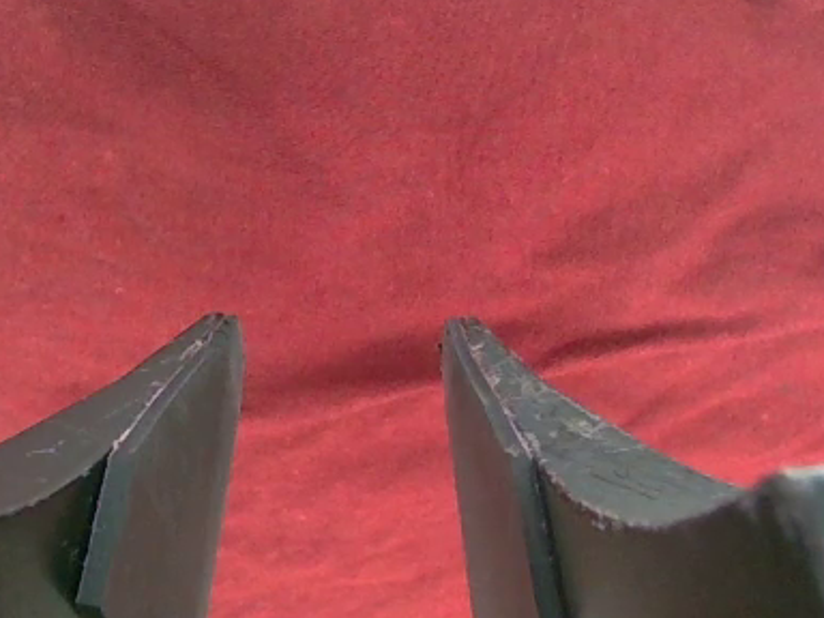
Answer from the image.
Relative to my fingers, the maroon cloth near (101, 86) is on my left.
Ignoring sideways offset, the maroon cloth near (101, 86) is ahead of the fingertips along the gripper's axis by 41 millimeters.
